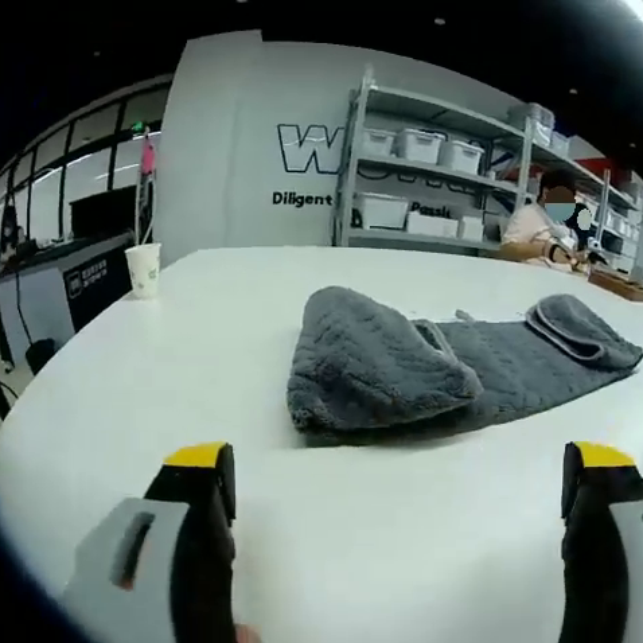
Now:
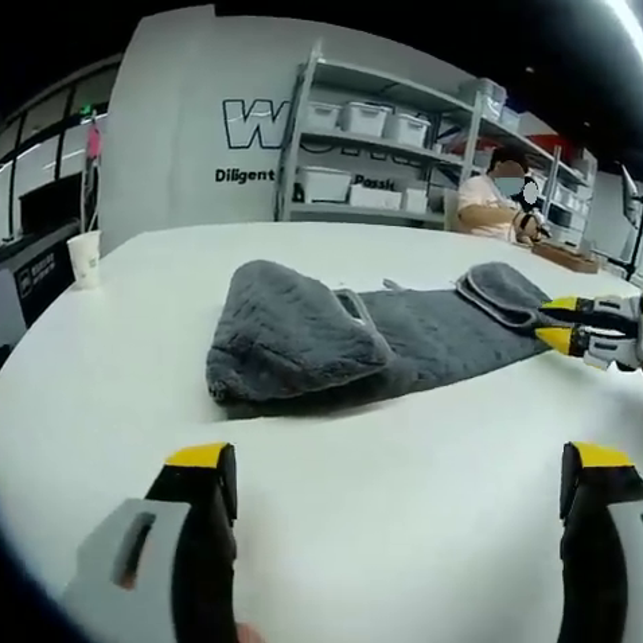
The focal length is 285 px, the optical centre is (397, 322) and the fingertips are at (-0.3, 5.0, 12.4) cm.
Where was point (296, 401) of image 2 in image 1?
[382, 431]
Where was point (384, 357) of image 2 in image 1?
[473, 390]
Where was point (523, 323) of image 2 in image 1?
[592, 356]
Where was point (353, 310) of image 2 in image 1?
[432, 341]
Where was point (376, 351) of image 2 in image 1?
[466, 385]
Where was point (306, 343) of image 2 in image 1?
[394, 374]
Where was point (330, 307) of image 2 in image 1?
[410, 337]
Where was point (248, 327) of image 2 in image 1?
[334, 355]
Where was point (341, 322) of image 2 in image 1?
[425, 353]
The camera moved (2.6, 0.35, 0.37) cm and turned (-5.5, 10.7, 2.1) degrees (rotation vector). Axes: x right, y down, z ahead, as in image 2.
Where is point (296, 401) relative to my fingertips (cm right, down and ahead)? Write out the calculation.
Match in image 1: (382, 431)
Lens distortion: too large to triangulate
Estimated depth ~ 18.5 cm
Right of the camera ~ -7.0 cm
Down from the camera ~ 5.5 cm
From the fingertips = (right, down, depth) - fingertips = (-7.0, 5.5, 18.5) - (-0.3, 5.0, 12.4) = (-6.7, 0.5, 6.1) cm
Is that point where the fingertips would close? no
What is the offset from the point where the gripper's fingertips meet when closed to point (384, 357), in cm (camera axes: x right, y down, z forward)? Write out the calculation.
Match in image 1: (473, 390)
Lens distortion: too large to triangulate
Estimated depth ~ 18.8 cm
Right of the camera = (x - centre x) * depth / focal length = (384 - 397) * 18.8 / 285 = -0.9 cm
Down from the camera = (y - centre y) * depth / focal length = (357 - 322) * 18.8 / 285 = 2.3 cm
From the fingertips = (right, down, depth) - fingertips = (-0.9, 2.3, 18.8) - (-0.3, 5.0, 12.4) = (-0.6, -2.7, 6.4) cm
Is that point where the fingertips would close? no
